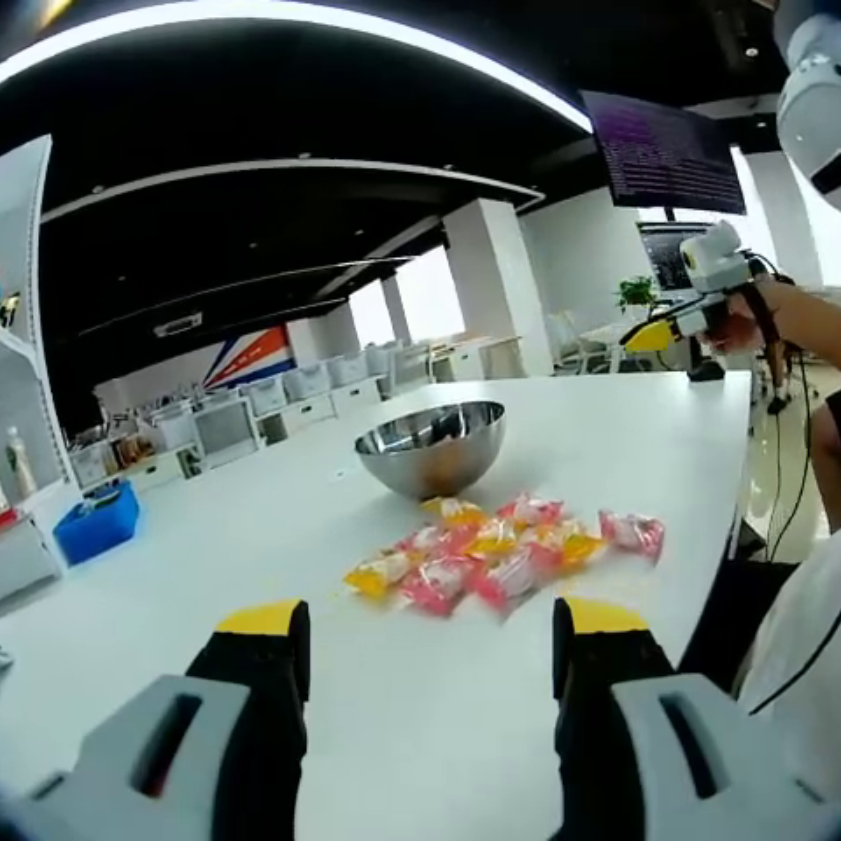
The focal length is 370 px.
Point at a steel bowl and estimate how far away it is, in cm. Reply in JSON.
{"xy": [430, 459], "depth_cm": 39.0}
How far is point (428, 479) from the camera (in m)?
0.41
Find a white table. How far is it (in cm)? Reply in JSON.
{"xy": [205, 596], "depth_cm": 33.7}
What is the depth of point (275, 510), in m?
0.57
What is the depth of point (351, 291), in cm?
575.4
